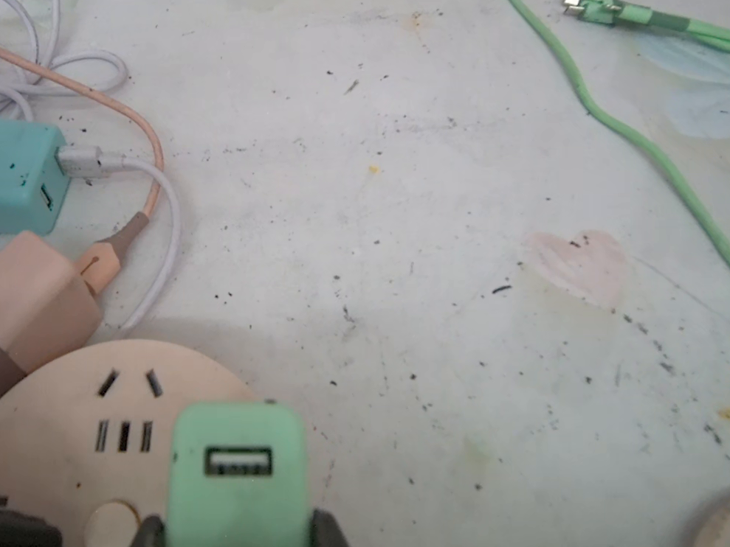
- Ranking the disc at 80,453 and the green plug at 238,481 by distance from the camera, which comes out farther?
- The disc.
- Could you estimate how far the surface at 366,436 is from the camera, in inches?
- 6.7 in.
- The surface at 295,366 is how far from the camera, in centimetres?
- 17.6 cm.
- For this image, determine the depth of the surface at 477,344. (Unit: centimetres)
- 19.4 cm.
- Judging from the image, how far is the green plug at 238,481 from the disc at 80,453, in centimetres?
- 6.7 cm.
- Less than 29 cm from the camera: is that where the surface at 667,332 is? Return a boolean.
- True
